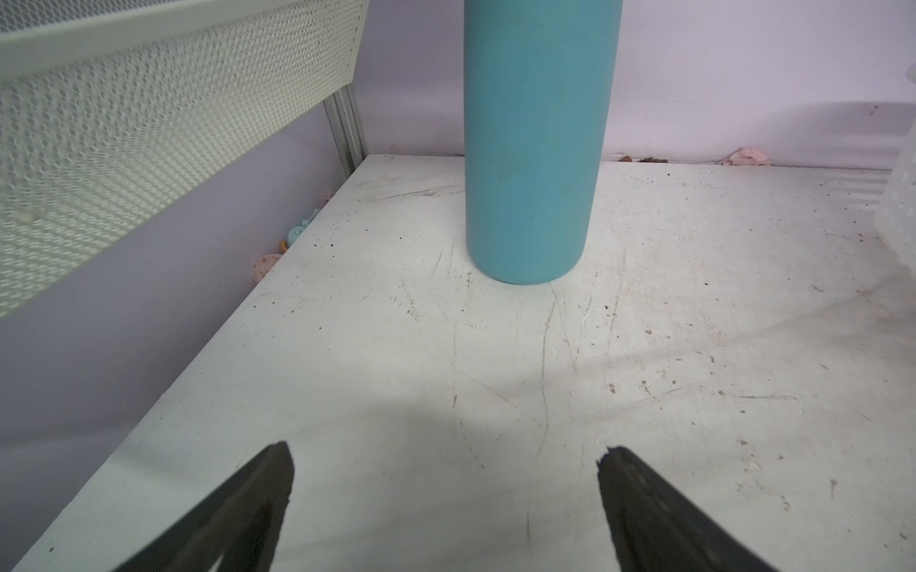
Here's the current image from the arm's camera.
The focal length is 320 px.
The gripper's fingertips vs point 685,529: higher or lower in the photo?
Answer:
Higher.
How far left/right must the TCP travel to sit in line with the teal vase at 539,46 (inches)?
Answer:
Right 1.7 inches.
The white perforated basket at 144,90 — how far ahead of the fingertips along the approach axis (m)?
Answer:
0.054 metres.
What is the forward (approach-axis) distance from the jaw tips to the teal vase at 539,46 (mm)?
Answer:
125 millimetres.
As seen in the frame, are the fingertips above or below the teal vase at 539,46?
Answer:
Below.
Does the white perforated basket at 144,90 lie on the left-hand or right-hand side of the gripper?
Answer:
Left.
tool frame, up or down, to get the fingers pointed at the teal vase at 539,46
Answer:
Up.
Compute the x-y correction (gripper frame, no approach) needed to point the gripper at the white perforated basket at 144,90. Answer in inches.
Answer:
Left 3.8 inches / up 3.7 inches.
